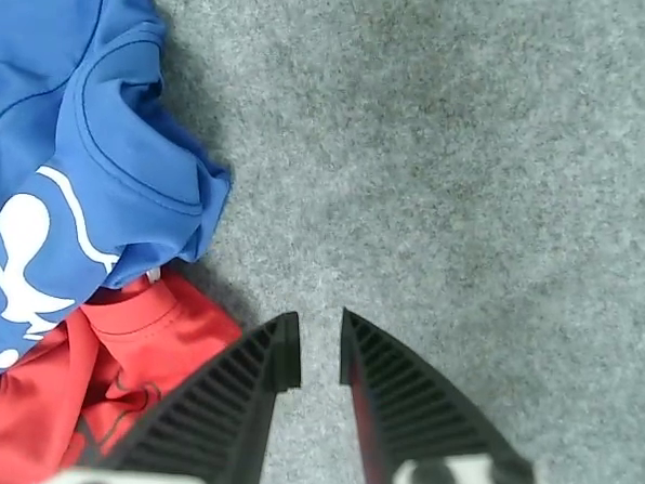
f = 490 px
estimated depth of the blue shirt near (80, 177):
19.6 cm
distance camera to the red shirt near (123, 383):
24.1 cm
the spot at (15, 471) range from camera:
21.8 cm
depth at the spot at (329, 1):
23.6 cm
